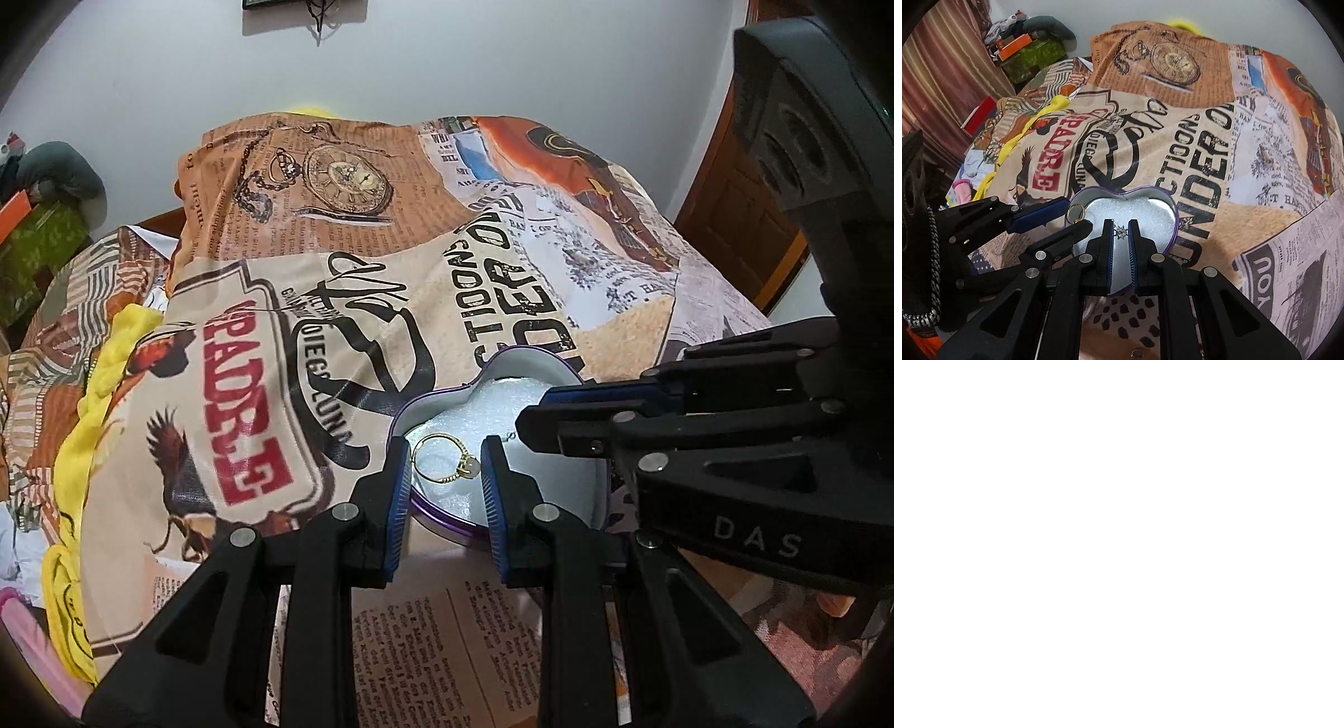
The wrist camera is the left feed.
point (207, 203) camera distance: 302 mm.
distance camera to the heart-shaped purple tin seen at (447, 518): 126 mm.
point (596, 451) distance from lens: 95 mm.
